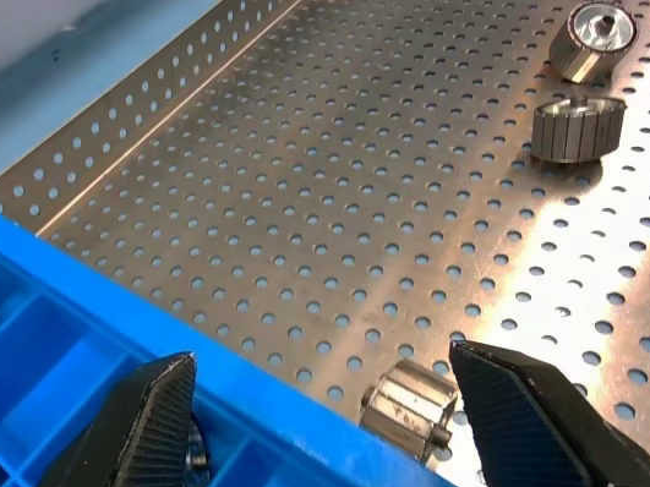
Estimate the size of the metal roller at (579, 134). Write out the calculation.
True size ≈ 3.1 cm
Endpoints: (579, 98), (579, 162)
Apparent size = 162 − 98 = 64 px
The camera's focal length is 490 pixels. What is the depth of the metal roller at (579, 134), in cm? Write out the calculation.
Depth = focal length × true size / apparent size = 490 × 3.1 / 64 = 23.7 cm
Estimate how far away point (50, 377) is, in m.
0.21
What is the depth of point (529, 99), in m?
0.29
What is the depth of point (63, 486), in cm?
6.3
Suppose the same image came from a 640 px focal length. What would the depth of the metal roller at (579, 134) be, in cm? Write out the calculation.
Depth = focal length × true size / apparent size = 640 × 3.1 / 64 = 31.0 cm
